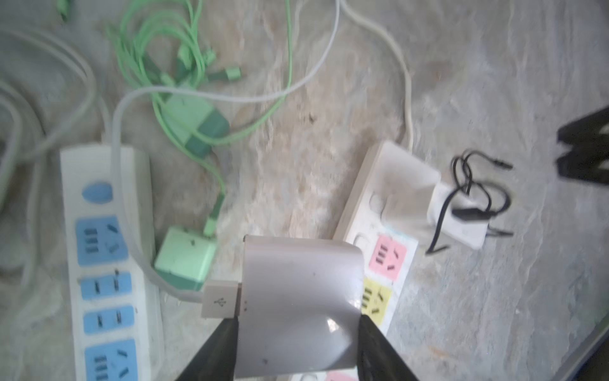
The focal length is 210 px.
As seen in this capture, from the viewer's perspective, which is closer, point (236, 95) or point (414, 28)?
point (236, 95)

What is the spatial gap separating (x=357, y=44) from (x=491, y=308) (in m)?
0.344

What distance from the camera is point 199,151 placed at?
0.187 metres

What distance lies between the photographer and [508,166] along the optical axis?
27.9cm

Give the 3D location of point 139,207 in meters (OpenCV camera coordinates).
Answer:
(-0.124, 0.006, 0.169)

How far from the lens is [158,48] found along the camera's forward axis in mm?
200

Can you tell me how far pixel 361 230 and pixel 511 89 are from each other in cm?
29.8

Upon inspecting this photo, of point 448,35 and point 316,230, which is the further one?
point 448,35

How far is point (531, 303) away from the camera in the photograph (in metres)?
0.282

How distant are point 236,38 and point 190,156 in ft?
0.410

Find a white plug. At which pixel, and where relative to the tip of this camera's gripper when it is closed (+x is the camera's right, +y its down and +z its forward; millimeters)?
(298, 297), offset (1, -16, -16)

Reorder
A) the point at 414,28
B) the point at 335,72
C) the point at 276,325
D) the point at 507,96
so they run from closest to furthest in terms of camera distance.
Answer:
the point at 276,325 → the point at 335,72 → the point at 414,28 → the point at 507,96

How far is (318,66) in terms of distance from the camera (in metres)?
0.232

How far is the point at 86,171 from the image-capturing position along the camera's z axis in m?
0.159

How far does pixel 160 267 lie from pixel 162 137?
10.9cm

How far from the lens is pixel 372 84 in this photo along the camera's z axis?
24.5 cm

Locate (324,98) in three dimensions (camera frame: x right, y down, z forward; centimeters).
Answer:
(3.1, -10.3, 23.2)

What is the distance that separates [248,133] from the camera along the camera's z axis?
0.701ft
